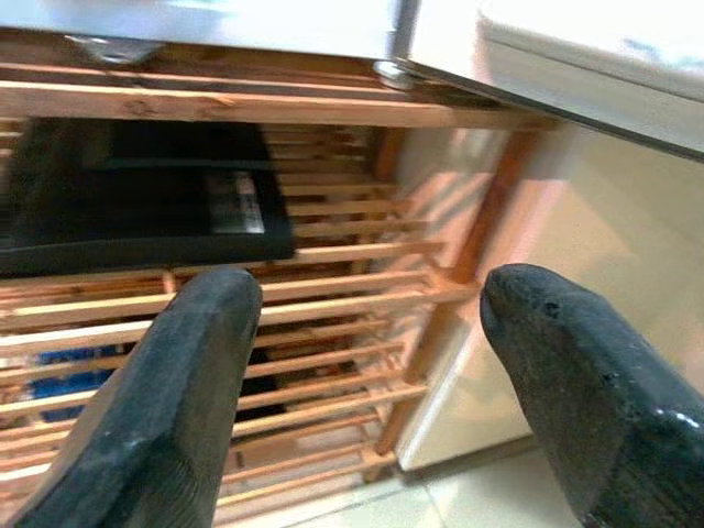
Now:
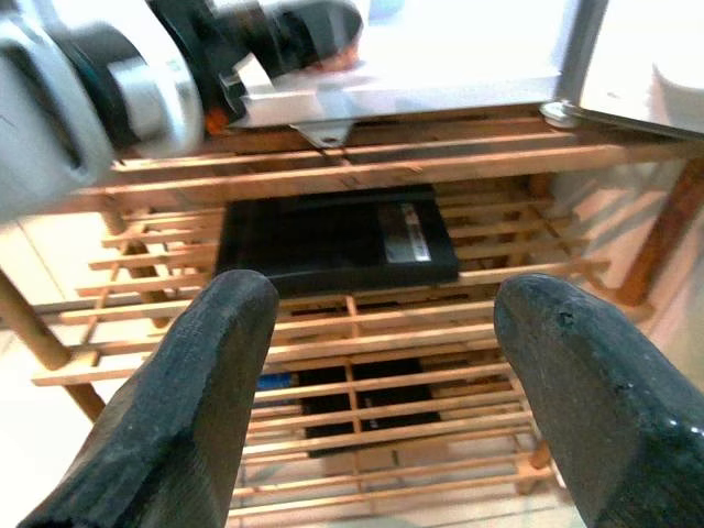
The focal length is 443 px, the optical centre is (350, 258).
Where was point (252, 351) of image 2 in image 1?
on the gripper
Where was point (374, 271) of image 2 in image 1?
[194, 240]
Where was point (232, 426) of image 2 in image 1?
on the gripper
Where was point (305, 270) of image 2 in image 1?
[104, 235]
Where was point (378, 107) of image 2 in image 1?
[188, 31]
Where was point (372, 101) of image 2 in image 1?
[179, 22]
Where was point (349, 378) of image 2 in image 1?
hidden
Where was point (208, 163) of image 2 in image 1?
out of view
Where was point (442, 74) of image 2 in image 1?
[267, 4]
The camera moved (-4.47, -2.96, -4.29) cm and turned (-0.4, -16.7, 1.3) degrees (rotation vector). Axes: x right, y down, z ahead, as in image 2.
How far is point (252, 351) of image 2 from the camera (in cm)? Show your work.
Match in image 1: it moves with the camera, so can't triangulate
Depth ~ 8.6 cm
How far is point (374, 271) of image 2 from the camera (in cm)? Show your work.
Match in image 1: (194, 240)
Lens distortion: small
Corrected for the turn = (194, 240) rotated by (0.4, 16.7, -1.3) degrees = (329, 240)
Disparity in x = 329 - 374 = -45 px
Pixels from centre = 329 - 350 = -21 px
Depth = (focal length * move right - pixels from centre * move ahead) / disparity = (443 * (-4.47) - (-21) * (-4.29)) / (-45) = (-1980.21 - 90.09) / (-45) = -2070.3 / (-45) = 46.0 cm
